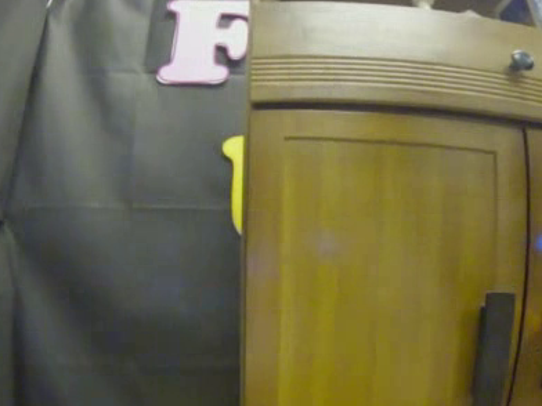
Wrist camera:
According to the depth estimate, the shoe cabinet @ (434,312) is 42.1 cm from the camera.
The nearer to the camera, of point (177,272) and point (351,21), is point (351,21).
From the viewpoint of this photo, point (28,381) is 85.9 cm away.
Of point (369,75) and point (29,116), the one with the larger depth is point (29,116).
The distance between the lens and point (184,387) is 92.1 cm.
